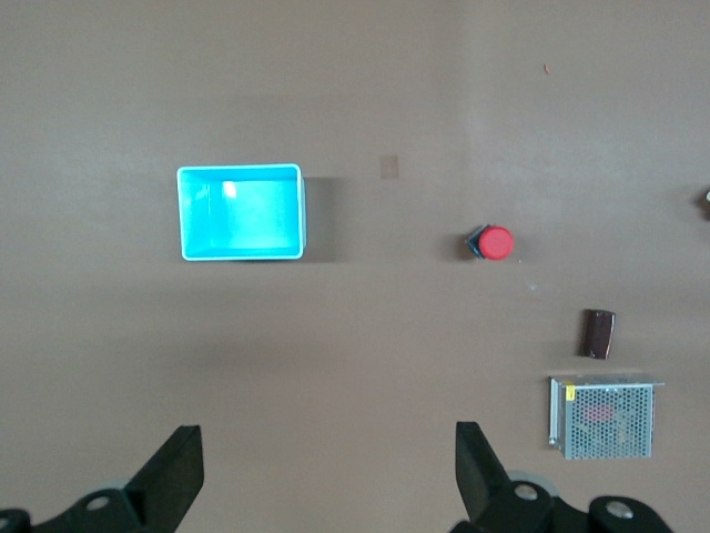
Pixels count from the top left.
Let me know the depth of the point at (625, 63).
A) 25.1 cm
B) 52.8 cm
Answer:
B) 52.8 cm
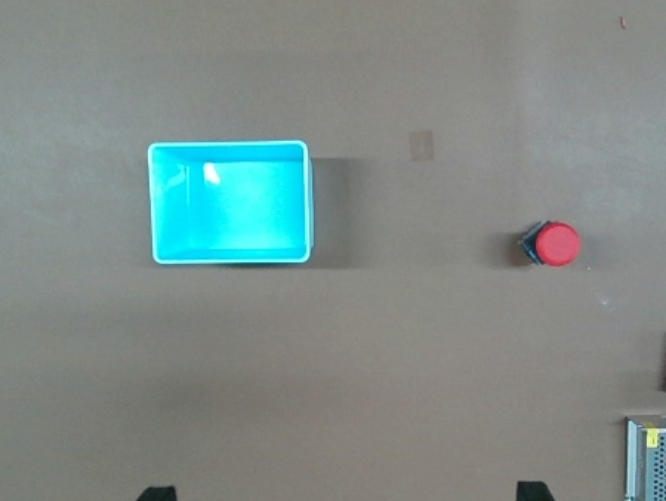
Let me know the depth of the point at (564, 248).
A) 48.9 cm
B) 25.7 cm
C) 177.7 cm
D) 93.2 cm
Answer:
A) 48.9 cm
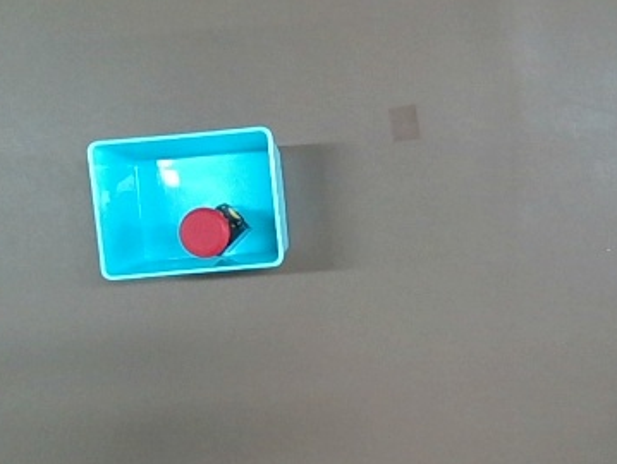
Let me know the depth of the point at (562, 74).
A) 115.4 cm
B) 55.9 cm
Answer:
B) 55.9 cm
